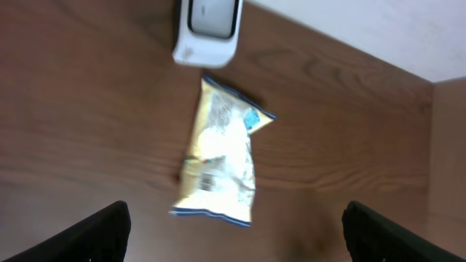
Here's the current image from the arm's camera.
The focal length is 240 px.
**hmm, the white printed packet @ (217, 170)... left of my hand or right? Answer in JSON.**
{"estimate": "left"}

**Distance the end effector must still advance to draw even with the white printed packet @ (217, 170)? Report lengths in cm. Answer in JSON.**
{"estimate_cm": 22.6}

